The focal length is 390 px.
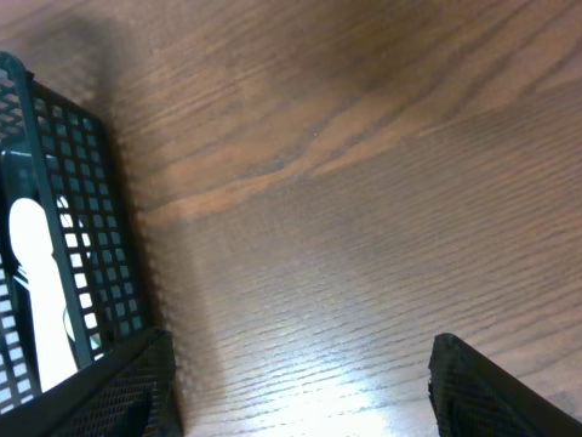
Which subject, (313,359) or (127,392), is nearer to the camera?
(127,392)

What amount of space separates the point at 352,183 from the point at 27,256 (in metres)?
0.252

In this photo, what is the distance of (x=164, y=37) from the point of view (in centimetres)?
29.9

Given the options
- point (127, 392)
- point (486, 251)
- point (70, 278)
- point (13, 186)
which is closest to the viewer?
point (127, 392)

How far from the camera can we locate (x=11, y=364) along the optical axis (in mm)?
304

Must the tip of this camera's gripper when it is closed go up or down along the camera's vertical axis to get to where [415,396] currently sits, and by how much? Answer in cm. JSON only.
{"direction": "down", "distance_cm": 8.3}

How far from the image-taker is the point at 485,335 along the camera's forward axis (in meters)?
0.248

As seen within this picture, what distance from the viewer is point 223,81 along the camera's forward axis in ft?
0.946

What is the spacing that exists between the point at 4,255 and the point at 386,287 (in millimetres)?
296

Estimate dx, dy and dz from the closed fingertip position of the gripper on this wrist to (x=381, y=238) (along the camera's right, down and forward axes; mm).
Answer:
(59, -21, 168)

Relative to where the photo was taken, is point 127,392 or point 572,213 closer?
point 127,392

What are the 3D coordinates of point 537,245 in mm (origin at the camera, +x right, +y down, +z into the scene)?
(155, 17, 241)

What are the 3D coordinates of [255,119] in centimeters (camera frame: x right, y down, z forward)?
(-2.5, -7.1, 28.3)

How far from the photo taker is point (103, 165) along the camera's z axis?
291 mm

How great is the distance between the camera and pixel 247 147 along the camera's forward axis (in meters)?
0.284

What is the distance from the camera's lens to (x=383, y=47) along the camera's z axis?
263mm

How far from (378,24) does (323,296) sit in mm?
189

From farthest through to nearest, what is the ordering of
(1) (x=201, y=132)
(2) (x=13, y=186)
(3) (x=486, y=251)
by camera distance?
(2) (x=13, y=186), (1) (x=201, y=132), (3) (x=486, y=251)

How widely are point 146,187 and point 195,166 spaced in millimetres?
43

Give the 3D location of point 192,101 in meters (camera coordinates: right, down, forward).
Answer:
(-0.073, -0.087, 0.294)

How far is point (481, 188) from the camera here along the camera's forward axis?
0.816 feet

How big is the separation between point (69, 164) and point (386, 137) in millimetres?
207

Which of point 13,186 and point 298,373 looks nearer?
point 298,373

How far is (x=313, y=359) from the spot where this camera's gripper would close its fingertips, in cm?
18.9

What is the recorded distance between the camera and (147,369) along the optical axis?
0.269 feet

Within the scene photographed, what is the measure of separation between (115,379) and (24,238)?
29.1 cm

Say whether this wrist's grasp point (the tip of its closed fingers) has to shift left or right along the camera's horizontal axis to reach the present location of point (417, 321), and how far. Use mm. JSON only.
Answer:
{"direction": "right", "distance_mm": 82}
